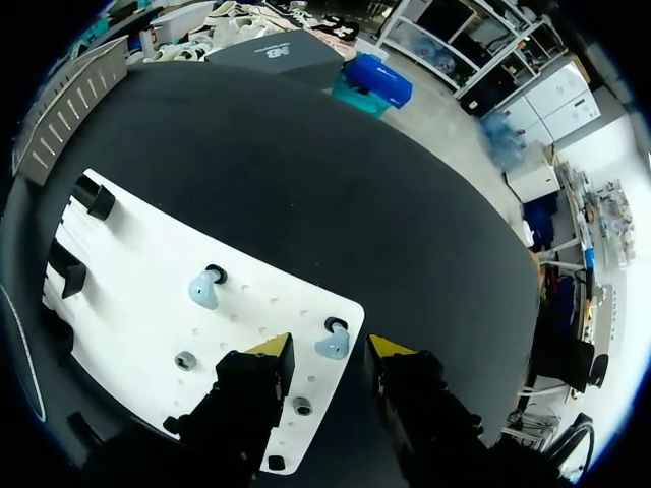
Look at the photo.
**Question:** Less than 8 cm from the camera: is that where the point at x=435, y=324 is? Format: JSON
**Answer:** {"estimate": false}

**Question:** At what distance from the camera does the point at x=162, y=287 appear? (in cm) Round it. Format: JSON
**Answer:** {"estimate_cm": 11}

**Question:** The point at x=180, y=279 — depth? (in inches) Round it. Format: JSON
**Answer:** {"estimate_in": 4}

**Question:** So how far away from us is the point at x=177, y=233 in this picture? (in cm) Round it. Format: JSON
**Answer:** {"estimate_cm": 12}

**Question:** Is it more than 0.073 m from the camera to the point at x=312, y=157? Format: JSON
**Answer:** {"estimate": true}

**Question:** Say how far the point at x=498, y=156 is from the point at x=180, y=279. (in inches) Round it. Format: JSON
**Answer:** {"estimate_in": 106}

